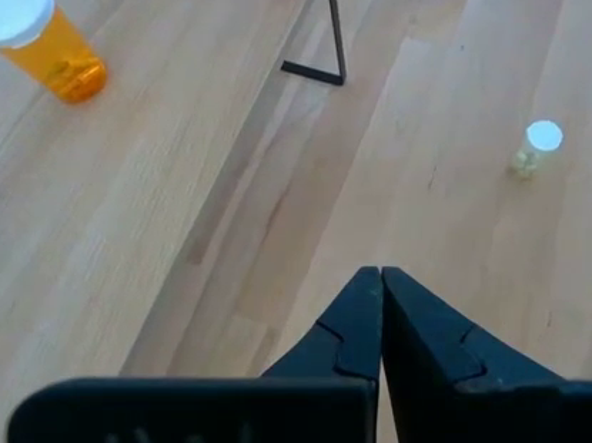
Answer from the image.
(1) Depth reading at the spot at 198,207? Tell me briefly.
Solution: 28.0 cm or so.
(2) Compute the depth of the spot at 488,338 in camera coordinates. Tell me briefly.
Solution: 6.9 cm from the camera.
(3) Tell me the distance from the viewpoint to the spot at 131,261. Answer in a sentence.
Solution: I'd estimate 27.4 cm.
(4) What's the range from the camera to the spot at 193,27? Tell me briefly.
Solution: About 32.8 cm.
